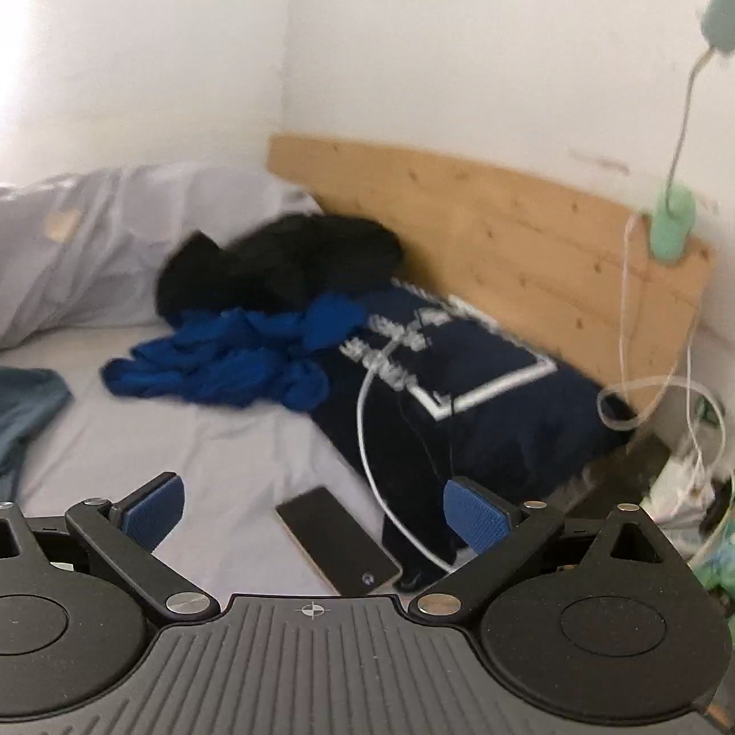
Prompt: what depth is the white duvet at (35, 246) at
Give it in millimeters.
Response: 718

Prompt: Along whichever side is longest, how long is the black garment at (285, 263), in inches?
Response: 20.2

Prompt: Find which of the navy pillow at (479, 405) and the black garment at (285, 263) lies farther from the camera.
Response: black garment

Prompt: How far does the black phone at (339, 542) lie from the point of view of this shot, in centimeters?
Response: 43.8

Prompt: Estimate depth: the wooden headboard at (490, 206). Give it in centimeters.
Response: 69.3

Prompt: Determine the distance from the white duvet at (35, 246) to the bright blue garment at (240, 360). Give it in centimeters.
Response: 51.8

